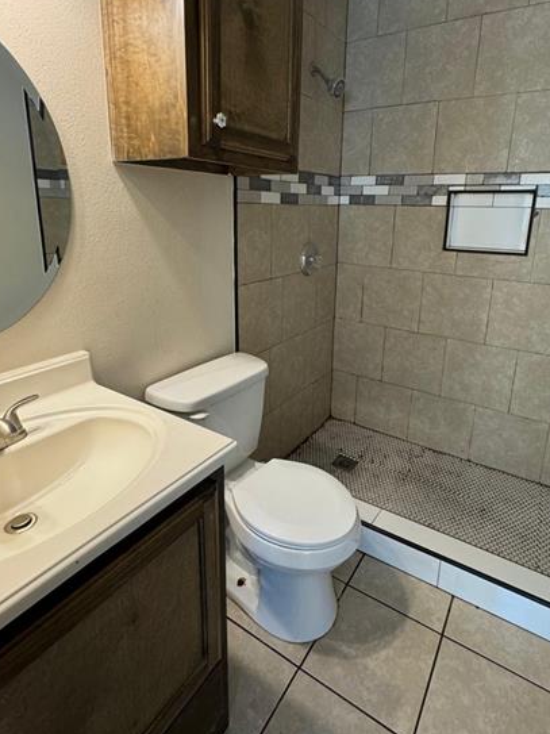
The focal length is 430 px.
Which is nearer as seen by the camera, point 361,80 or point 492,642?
point 492,642

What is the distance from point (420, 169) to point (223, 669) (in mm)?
1914

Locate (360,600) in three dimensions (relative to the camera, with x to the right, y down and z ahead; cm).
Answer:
(30, 78, 159)

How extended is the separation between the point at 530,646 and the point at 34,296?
1.75 metres

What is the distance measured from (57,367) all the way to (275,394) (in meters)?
1.05

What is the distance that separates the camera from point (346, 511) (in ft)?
4.30

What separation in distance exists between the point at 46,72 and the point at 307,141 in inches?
43.5

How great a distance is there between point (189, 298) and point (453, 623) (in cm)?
137

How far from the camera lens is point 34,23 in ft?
2.77

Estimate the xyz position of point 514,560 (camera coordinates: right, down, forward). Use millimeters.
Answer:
(847, 662, 1592)

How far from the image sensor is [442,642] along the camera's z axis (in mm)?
1456

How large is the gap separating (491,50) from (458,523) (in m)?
1.89

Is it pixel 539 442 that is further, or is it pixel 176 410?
pixel 539 442

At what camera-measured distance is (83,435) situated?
1.00 m

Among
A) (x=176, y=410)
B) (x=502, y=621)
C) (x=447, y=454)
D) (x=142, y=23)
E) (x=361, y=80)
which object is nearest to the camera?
(x=142, y=23)

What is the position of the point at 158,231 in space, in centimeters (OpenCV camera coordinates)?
(-34, -41, 124)

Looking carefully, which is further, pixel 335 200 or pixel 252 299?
pixel 335 200

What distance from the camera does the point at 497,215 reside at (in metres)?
1.71

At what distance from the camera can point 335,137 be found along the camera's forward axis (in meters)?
1.91

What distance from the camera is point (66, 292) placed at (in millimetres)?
1063

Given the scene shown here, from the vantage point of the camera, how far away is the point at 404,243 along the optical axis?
77.4 inches

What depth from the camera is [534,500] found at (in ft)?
6.21

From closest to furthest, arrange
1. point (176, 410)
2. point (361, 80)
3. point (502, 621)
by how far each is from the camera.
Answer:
point (176, 410), point (502, 621), point (361, 80)
